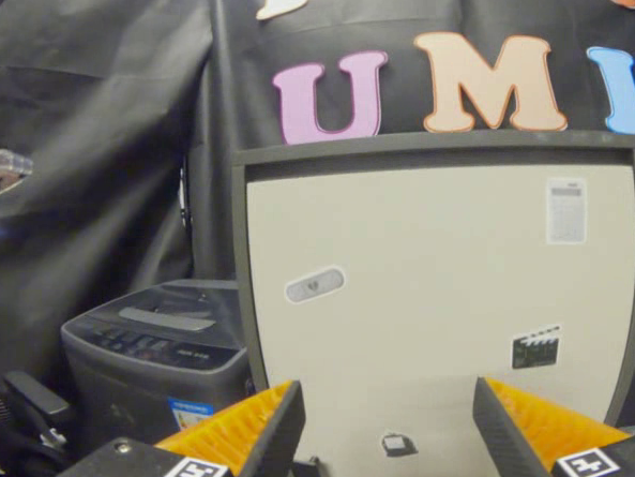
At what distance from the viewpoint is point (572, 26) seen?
546 millimetres

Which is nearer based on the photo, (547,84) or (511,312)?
(511,312)

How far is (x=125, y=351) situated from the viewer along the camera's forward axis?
41.4 centimetres

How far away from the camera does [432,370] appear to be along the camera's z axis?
0.808 ft

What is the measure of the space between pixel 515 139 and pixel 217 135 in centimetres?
82.8

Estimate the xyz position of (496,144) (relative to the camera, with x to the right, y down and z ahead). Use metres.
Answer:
(0.119, -0.076, 0.210)

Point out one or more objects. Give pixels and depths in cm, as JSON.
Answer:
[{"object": "tall cream panel", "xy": [438, 327], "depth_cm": 24.2}, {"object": "small dark grey washing machine", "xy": [160, 348], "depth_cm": 42.3}]

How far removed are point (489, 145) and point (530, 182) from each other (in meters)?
0.046

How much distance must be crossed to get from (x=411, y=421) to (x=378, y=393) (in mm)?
44

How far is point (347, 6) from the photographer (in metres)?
0.755

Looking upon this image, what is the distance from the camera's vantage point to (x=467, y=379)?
9.44 inches

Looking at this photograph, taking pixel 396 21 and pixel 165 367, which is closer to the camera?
pixel 165 367

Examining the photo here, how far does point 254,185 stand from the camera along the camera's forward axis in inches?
10.28

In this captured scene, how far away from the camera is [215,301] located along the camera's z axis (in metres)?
0.605

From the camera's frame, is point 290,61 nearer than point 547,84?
No

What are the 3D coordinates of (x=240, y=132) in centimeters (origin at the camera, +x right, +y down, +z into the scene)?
(-21.6, -31.9, 88.8)

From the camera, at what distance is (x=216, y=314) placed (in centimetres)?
53.9

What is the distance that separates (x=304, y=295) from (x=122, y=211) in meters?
0.651
